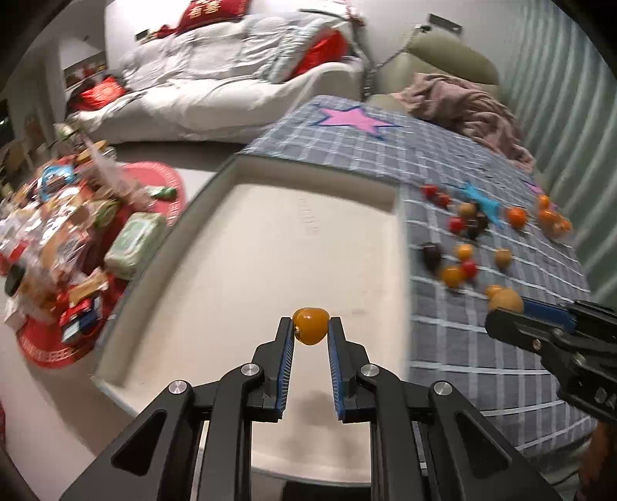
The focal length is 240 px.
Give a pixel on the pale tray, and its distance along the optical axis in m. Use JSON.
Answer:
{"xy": [314, 175], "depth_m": 0.274}

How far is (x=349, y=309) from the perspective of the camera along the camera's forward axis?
192 millimetres

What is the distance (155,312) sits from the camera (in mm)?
171

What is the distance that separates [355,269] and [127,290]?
7.87 inches

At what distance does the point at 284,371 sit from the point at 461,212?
318mm

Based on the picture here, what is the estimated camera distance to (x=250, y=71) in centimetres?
114.8

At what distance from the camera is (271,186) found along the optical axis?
0.917ft

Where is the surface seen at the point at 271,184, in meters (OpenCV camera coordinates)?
(-0.050, -0.100, 0.283)

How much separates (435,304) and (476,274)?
0.07m

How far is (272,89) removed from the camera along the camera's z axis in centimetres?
88.3

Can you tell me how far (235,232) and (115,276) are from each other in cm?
35.7

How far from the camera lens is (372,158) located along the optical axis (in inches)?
13.96

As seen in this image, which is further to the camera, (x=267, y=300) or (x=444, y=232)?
(x=444, y=232)

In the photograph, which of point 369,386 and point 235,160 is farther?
point 235,160

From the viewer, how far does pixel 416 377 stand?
0.16m

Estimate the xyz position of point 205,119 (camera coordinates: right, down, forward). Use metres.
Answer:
(-0.567, -0.778, 1.018)

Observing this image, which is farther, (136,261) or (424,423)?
(136,261)

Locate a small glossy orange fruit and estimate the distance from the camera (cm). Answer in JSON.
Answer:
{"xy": [310, 326], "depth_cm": 11.6}

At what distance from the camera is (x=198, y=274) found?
0.647ft
